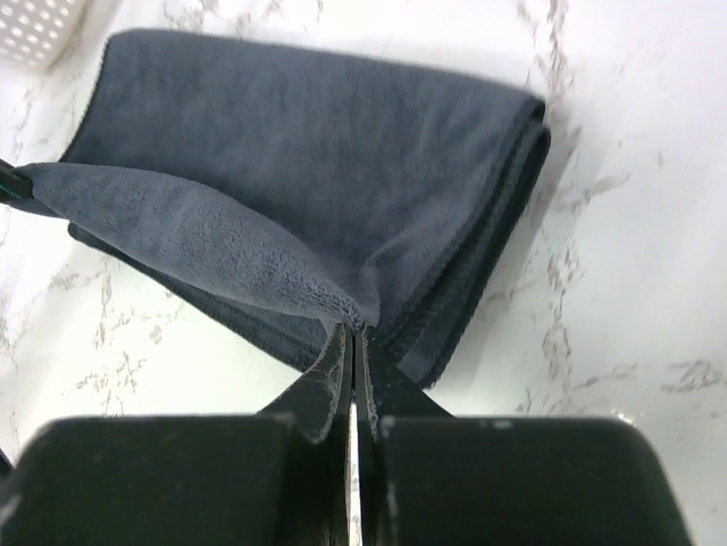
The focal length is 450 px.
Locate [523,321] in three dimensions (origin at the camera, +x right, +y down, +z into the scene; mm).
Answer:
(72, 21, 199)

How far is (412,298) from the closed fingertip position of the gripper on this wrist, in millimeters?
50

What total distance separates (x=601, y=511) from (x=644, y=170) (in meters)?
0.20

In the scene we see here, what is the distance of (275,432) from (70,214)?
0.29 meters

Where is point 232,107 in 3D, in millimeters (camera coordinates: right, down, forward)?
(-80, -102, 272)

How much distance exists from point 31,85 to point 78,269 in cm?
21.4

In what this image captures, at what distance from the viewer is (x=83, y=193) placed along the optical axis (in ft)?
0.85

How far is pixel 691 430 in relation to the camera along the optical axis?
0.17 metres

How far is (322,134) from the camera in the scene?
0.24 m

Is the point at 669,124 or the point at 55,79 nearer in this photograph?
the point at 669,124

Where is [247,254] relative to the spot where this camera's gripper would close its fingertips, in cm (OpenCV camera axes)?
(-4.9, -3.0, 4.7)

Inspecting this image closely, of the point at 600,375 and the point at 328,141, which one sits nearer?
the point at 600,375

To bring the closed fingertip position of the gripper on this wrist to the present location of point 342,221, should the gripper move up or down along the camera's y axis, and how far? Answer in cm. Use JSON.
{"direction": "up", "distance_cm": 4.9}

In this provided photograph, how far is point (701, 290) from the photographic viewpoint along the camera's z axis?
0.560 ft

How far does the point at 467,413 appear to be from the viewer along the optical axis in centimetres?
20.4

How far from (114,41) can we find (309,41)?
143mm

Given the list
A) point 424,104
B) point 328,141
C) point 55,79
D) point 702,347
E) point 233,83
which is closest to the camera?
point 702,347

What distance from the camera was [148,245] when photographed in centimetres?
23.3

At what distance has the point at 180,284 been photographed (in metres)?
0.28

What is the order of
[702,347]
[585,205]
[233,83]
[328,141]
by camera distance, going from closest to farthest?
[702,347] → [585,205] → [328,141] → [233,83]

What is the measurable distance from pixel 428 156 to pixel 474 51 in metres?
0.06

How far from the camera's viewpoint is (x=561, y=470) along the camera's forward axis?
0.03 m

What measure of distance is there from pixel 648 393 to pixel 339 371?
141mm

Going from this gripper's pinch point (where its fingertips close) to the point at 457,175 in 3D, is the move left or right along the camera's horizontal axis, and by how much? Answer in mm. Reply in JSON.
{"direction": "right", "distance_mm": 46}

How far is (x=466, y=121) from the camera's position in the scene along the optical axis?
0.20 meters

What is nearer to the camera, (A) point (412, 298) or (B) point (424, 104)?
(A) point (412, 298)

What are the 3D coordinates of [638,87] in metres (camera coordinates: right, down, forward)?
(0.120, -0.081, 0.190)
